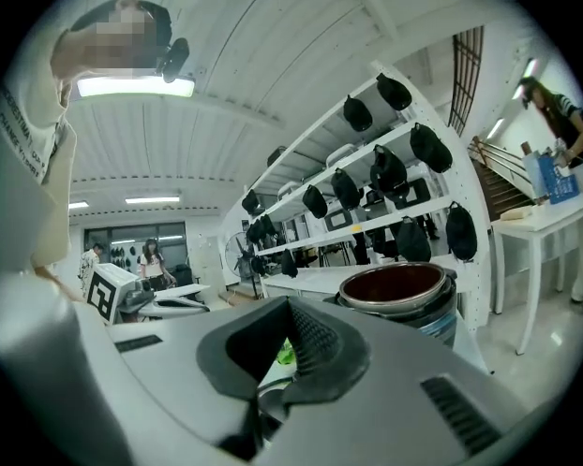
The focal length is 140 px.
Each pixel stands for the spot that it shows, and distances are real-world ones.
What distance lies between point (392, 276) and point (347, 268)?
118.1 centimetres

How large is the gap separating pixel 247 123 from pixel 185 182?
6.363 ft

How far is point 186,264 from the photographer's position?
376.1cm

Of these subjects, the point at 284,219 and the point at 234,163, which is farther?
the point at 234,163

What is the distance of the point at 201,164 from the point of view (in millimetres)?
2312

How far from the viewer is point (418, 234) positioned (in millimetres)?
506

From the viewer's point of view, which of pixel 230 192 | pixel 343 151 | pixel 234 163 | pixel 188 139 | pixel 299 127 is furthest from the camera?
pixel 230 192

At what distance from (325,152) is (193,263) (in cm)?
420.5

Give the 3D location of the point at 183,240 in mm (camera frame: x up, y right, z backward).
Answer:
(-245, -3467, -3893)

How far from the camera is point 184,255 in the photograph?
12.463 feet

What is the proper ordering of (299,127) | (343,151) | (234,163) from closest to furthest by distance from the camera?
(343,151) < (299,127) < (234,163)

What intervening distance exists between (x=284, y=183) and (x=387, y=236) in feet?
4.854

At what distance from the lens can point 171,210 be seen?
3667 mm

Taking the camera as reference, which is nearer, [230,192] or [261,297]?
[261,297]

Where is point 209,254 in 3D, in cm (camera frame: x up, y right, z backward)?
(-67.1, -245.1, -387.5)

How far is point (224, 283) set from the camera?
3953 mm

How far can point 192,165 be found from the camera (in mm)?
2237

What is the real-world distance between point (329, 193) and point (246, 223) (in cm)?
422.6

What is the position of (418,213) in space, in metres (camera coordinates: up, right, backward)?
(0.089, 0.613, -0.548)

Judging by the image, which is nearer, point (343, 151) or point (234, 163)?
point (343, 151)

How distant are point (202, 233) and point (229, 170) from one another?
2475 mm

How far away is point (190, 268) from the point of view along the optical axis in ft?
11.362

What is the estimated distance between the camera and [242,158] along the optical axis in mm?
2534
